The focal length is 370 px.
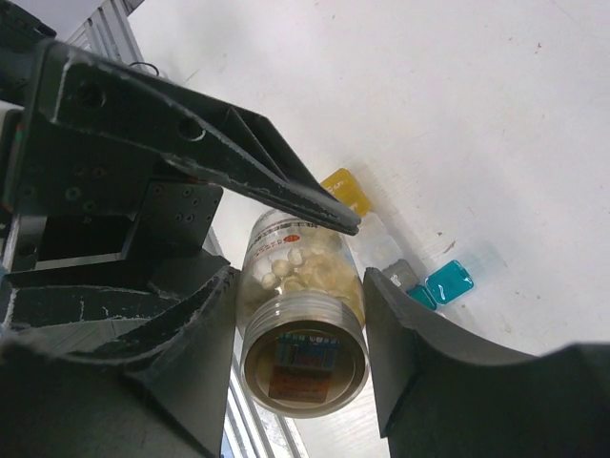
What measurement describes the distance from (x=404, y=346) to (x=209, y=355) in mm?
47

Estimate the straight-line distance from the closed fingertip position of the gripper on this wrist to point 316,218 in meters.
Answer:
0.024

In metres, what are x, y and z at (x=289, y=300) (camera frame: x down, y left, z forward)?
(0.021, 0.005, 0.116)

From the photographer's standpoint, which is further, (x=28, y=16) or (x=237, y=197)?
(x=237, y=197)

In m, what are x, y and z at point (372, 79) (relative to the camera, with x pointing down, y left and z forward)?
(-0.176, -0.076, 0.428)

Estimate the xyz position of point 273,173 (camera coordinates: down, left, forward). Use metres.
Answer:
(-0.024, 0.013, 0.150)

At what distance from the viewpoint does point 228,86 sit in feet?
1.685

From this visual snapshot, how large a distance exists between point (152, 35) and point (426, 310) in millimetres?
668

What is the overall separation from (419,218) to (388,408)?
0.305m

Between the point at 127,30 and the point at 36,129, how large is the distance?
2.086ft

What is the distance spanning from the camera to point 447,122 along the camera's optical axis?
38.5 cm

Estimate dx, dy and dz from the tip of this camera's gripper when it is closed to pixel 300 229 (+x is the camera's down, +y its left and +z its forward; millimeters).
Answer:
(-19, 1, 1)

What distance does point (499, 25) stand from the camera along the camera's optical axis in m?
0.381

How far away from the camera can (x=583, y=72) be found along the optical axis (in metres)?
0.342

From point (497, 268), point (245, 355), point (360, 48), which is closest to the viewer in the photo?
point (245, 355)

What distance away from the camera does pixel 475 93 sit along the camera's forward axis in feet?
1.242

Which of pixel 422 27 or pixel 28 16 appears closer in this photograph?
pixel 28 16

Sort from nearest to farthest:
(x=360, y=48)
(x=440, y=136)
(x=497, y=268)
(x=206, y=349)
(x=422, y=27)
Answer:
1. (x=206, y=349)
2. (x=497, y=268)
3. (x=440, y=136)
4. (x=422, y=27)
5. (x=360, y=48)

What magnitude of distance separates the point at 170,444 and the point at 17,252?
11.3cm

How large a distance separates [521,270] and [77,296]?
344 millimetres

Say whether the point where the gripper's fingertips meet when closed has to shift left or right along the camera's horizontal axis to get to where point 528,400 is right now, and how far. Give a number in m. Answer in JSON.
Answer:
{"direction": "right", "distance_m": 0.027}

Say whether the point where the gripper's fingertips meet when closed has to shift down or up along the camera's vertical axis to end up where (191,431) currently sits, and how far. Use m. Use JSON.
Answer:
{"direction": "down", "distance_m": 0.024}

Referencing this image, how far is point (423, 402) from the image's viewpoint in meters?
0.068

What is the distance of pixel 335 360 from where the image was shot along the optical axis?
11.4cm

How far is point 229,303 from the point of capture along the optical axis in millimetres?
112

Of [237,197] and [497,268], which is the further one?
[237,197]

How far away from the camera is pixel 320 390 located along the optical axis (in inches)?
4.65
